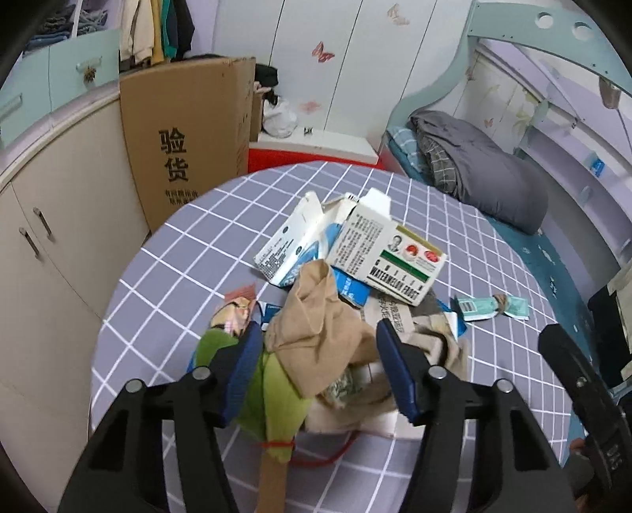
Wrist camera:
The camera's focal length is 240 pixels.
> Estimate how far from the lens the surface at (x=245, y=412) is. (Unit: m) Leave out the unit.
0.104
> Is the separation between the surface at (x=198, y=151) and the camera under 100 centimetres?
yes
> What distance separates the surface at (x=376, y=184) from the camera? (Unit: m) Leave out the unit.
0.341
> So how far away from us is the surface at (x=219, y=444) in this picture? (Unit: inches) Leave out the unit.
4.4
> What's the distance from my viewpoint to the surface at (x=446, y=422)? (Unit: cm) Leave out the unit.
4.9
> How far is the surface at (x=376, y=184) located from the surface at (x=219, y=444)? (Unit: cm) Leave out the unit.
35.9
